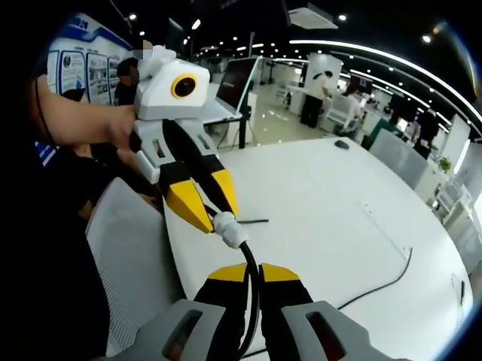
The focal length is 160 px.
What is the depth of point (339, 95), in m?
2.213
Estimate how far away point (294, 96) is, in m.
3.595
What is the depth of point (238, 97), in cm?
52.6
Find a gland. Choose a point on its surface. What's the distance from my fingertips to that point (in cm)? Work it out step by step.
Where the fingertips would meet: pixel (253, 260), depth ~ 12.5 cm
Gland: pixel (228, 228), depth ~ 11.4 cm
Ahead = object depth - fingertip depth = 11.4 - 12.5 = -1.1 cm
Right of the fingertips ~ -1.8 cm
Down from the fingertips ~ -3.2 cm
Distance = sqrt(ahead**2 + right**2 + down**2) = sqrt((-1.1)**2 + (-1.8)**2 + (-3.2)**2) = 3.8 cm
